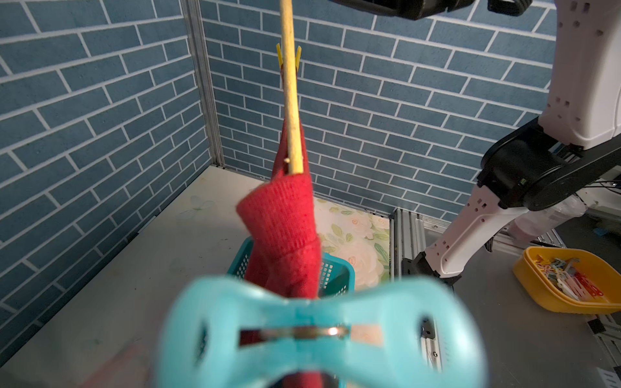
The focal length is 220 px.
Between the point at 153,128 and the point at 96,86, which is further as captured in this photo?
the point at 153,128

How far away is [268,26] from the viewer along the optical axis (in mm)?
561

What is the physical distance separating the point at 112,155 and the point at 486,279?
1.05 metres

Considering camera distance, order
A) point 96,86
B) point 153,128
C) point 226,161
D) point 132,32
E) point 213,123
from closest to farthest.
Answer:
point 96,86 < point 132,32 < point 153,128 < point 213,123 < point 226,161

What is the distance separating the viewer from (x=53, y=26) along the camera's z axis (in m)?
0.36

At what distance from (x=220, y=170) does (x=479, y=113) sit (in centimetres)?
81.7

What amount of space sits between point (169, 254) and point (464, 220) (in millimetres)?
668

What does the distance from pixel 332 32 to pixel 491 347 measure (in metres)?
0.81

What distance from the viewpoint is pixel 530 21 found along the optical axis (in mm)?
437

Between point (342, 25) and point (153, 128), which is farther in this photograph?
point (153, 128)

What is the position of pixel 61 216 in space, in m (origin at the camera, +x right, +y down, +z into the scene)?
(-0.483, 0.014, 0.432)

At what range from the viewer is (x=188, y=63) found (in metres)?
0.65

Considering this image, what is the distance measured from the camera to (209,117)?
759mm

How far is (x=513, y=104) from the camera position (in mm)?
527

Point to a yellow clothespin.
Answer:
(299, 57)

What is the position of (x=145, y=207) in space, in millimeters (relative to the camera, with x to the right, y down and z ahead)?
(-456, -3, 626)

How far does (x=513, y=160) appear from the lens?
306 millimetres

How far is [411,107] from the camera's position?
585 millimetres
